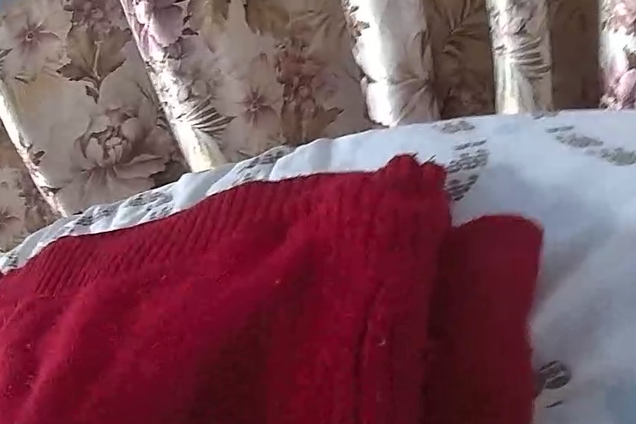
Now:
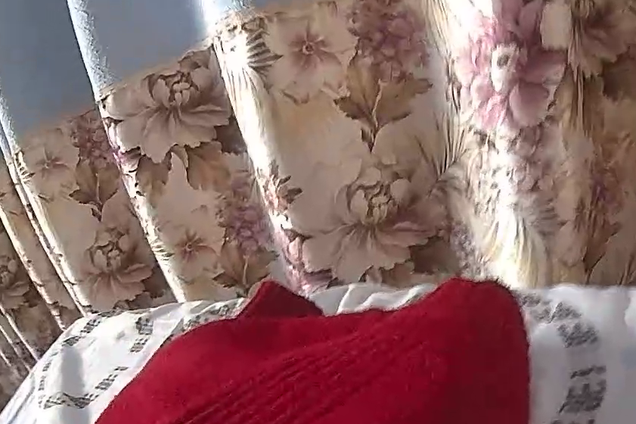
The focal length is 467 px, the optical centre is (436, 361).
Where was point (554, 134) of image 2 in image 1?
[195, 43]
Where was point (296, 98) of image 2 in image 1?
[26, 78]
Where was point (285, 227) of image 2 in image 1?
[40, 185]
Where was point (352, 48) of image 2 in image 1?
[68, 23]
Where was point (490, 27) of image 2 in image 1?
out of view
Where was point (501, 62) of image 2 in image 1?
out of view
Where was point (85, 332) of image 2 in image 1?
out of view
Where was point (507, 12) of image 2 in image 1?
out of view
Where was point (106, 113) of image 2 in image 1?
out of view
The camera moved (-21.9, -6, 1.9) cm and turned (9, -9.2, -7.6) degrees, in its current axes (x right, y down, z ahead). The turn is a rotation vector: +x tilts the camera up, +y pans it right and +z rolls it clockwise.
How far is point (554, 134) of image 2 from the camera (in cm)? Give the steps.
Match in image 1: (195, 43)
Lens distortion: too large to triangulate
Estimated depth ≈ 34.3 cm
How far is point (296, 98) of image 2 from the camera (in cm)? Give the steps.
Match in image 1: (26, 78)
Lens distortion: too large to triangulate
Estimated depth ≈ 37.4 cm
